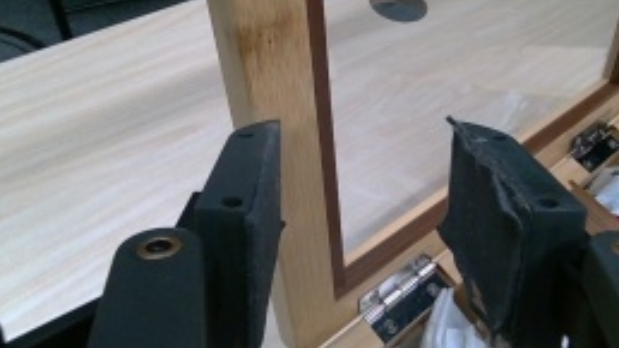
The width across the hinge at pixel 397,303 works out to 19 mm.
